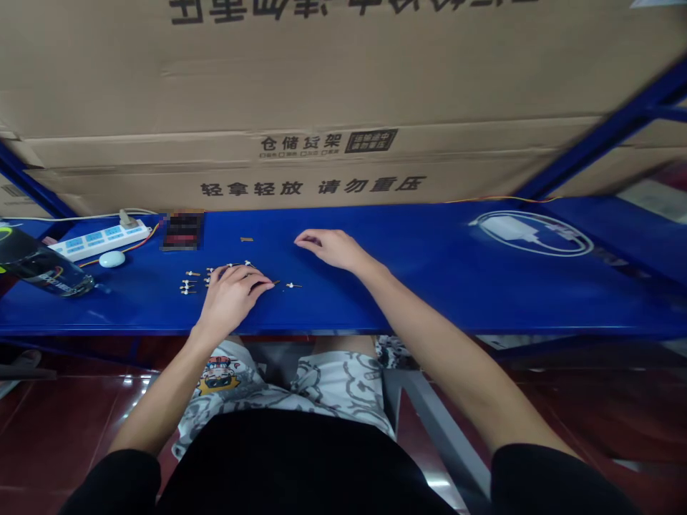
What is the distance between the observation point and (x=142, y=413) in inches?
8.63

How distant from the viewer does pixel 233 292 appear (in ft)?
0.960

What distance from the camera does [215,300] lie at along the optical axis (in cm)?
28.8

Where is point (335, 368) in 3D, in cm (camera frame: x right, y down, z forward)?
(-1.8, 31.4, 52.0)

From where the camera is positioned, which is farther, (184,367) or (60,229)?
(60,229)

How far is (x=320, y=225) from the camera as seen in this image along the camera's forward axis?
63.3cm

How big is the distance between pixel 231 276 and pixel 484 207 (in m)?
0.683

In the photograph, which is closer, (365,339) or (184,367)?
(184,367)

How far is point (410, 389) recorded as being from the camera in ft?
1.646

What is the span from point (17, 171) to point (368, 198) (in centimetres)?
77.8

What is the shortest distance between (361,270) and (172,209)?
0.481 meters

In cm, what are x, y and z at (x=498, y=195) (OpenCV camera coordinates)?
(33.6, -19.6, 73.8)

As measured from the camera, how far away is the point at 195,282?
34.7 cm

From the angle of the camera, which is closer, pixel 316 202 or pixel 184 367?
pixel 184 367

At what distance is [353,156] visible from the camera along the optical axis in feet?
1.580

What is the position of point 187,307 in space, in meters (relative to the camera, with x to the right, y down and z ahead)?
(-0.298, 0.136, 0.383)

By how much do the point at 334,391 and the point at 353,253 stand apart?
1.242 feet

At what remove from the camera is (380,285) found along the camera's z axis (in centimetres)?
38.2

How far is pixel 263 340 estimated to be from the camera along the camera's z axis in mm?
614

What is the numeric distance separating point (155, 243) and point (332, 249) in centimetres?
37.3

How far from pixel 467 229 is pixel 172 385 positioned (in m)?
0.826
